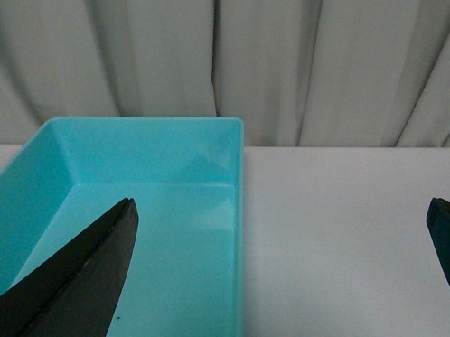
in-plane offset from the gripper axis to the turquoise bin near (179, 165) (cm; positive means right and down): (-9, 21)
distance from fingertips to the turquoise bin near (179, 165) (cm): 38
